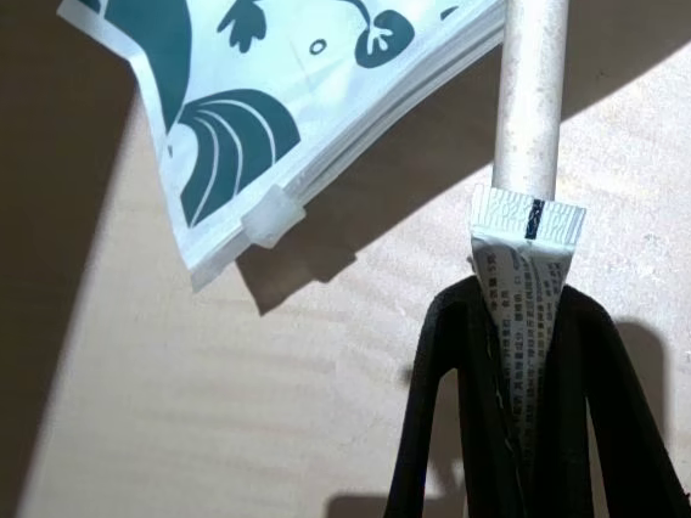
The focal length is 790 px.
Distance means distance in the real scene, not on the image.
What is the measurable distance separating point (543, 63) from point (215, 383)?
143mm

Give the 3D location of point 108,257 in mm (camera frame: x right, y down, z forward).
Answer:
(-67, 0, 239)

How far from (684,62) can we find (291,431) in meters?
0.147

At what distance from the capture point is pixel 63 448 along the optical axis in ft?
0.771

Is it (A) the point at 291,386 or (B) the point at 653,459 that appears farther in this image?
(A) the point at 291,386

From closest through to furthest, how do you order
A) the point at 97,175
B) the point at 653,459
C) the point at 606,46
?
the point at 653,459, the point at 606,46, the point at 97,175

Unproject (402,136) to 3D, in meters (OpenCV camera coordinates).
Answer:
(0.016, -0.033, 0.224)

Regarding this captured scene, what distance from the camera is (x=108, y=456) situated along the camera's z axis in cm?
23.2

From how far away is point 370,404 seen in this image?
217 millimetres

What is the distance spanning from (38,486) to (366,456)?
9.7cm

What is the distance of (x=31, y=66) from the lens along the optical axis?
25.2 centimetres

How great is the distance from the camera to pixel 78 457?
23.4 centimetres

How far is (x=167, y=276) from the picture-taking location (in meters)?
0.234

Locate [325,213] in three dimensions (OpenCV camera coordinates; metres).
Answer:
(-0.005, -0.012, 0.226)

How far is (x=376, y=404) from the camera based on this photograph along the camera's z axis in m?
0.217

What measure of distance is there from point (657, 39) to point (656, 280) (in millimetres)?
65

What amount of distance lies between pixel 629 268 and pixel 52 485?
17.4 centimetres

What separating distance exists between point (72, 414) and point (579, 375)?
177 mm

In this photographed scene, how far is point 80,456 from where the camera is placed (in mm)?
234

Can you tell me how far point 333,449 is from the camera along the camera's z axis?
0.218 metres

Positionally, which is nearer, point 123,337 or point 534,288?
point 534,288

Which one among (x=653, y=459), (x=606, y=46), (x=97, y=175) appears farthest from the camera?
(x=97, y=175)
